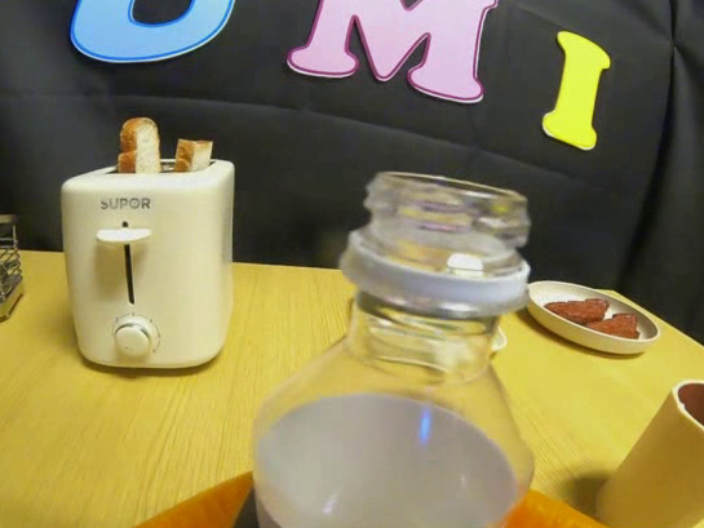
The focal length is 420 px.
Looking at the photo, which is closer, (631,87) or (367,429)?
(367,429)

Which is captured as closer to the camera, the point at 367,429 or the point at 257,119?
the point at 367,429

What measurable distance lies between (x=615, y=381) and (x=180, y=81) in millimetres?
738

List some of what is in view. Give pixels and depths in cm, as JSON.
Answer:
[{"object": "cream toaster", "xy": [149, 261], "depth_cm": 26.4}, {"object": "tan cup", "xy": [689, 458], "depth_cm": 13.9}, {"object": "small plate", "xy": [593, 316], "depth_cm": 50.7}]

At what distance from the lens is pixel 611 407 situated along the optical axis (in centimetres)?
32.3

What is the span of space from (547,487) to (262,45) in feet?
2.34

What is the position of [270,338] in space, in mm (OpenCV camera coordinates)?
(-75, 78, 378)

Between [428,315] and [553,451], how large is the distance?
0.891ft

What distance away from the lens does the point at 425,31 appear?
629mm

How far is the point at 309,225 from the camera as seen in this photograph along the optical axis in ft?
2.24

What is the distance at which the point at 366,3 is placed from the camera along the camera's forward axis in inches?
23.03

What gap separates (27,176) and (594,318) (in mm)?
880

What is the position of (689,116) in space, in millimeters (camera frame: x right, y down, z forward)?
(894, -492, 803)

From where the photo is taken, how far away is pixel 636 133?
0.84 metres

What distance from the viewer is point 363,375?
0.262ft

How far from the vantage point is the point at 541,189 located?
797mm

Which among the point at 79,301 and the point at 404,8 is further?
the point at 404,8

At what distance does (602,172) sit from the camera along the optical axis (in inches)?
32.99
